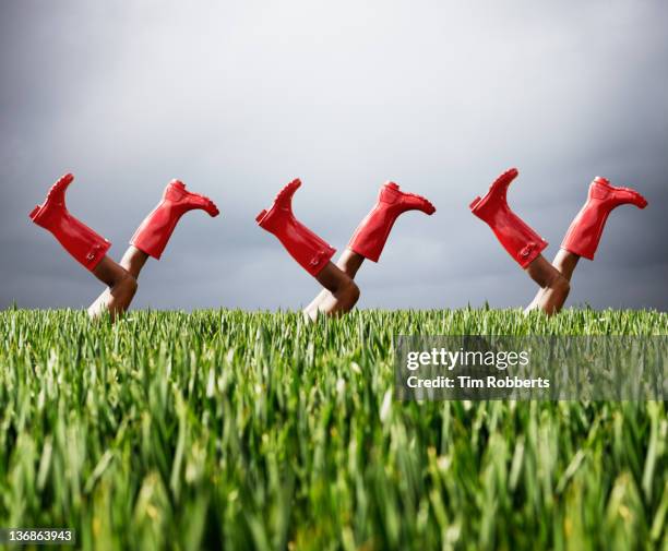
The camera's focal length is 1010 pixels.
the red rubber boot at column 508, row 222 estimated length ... 35 cm.
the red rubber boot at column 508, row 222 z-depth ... 415 cm.
